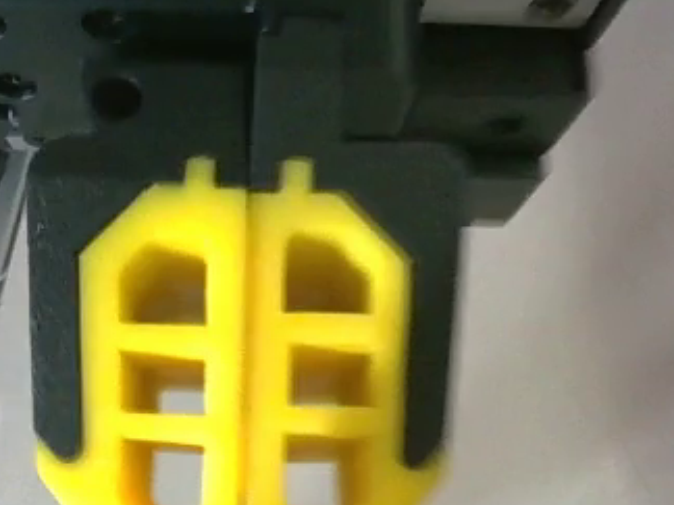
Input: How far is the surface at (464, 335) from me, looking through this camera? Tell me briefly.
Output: In this image, the depth of the surface at (464, 335) is roughly 0.341 meters.
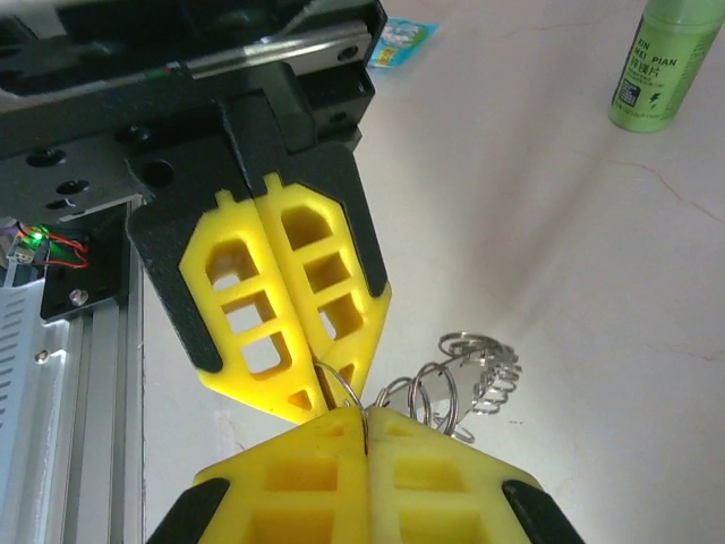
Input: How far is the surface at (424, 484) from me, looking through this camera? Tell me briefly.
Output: In this image, the depth of the surface at (424, 484) is roughly 0.073 meters.
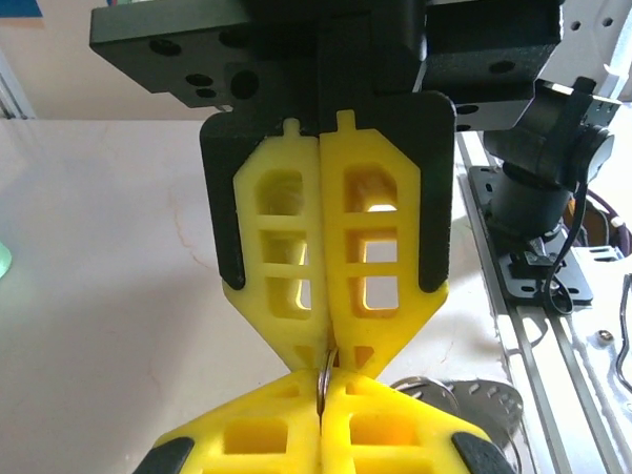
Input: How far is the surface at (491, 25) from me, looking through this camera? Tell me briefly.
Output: In this image, the depth of the surface at (491, 25) is roughly 0.093 meters.
